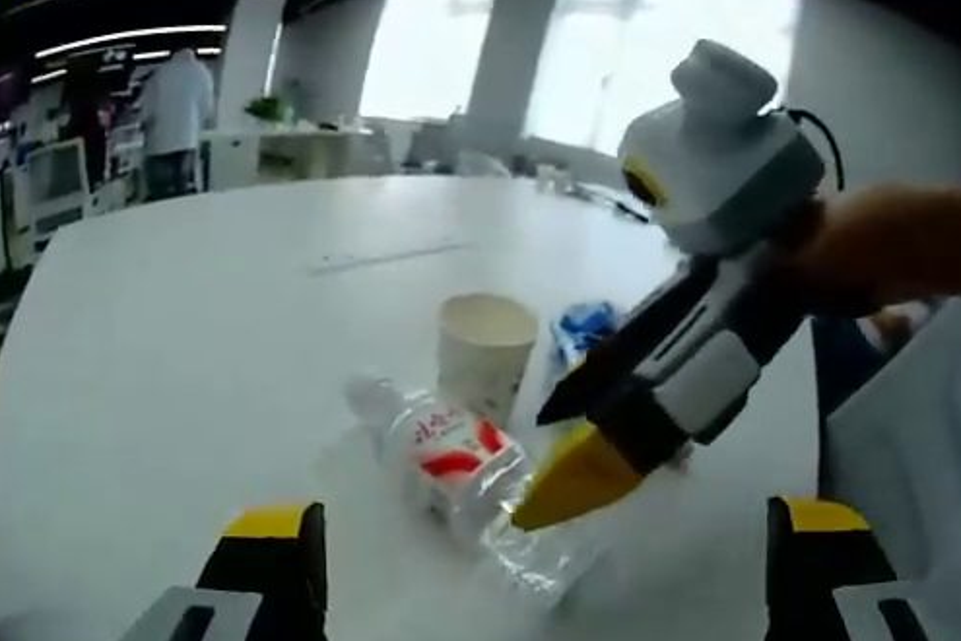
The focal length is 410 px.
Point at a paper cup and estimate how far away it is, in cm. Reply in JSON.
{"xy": [490, 366], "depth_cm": 24.4}
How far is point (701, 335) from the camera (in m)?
0.122
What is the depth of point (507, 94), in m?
2.895
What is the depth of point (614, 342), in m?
0.210
